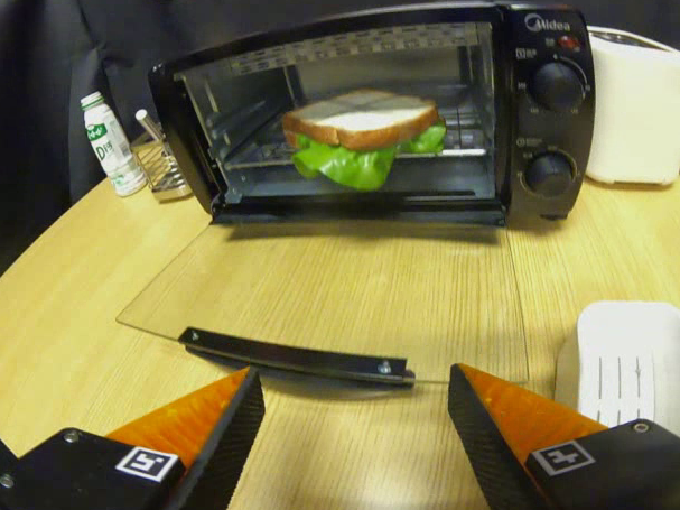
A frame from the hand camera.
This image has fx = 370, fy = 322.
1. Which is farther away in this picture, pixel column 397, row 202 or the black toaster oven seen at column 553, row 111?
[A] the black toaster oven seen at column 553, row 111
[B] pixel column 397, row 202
B
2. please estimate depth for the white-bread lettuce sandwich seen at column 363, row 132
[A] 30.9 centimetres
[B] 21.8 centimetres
B
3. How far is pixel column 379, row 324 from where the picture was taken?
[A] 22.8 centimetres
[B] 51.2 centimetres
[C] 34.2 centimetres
A
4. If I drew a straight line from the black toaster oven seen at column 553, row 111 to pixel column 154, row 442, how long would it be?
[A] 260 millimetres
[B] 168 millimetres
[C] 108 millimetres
A
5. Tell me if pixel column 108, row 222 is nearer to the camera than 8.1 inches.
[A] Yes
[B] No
B
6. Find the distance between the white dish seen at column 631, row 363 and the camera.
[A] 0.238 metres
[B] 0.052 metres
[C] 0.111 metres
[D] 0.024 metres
C
